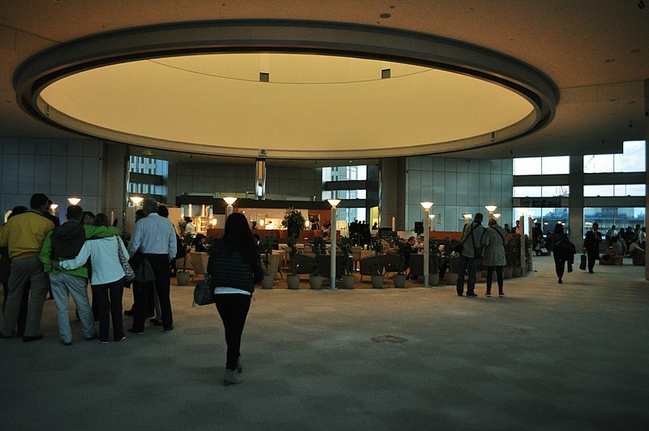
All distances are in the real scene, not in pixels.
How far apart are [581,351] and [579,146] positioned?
1992 cm

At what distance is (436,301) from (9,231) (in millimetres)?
6729

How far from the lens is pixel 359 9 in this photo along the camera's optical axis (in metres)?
8.45

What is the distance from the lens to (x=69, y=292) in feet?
19.4

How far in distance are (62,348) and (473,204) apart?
82.1 feet

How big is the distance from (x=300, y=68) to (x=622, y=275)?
1122cm

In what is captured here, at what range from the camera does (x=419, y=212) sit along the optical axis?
1051 inches

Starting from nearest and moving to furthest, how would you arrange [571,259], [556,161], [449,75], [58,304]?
[58,304]
[571,259]
[449,75]
[556,161]

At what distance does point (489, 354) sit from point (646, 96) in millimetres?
10183

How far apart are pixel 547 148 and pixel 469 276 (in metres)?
16.1

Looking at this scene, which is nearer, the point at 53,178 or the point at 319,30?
the point at 319,30

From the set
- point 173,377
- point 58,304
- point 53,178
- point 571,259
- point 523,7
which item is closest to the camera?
point 173,377

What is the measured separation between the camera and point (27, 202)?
851 inches

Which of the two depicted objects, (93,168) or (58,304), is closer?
(58,304)

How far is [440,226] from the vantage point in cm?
2703

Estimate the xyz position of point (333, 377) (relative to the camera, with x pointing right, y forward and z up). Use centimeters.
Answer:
(7, 453, -142)

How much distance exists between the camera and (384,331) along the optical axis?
6.57 metres

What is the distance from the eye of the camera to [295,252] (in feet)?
39.8

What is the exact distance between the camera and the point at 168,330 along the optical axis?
6.36m

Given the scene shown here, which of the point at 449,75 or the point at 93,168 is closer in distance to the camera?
the point at 449,75

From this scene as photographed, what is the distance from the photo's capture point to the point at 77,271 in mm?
5684

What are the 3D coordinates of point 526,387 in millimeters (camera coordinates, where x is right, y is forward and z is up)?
(1684, 4309, -1437)

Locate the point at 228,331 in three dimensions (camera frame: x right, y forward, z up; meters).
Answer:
(-0.79, 4.26, -0.96)
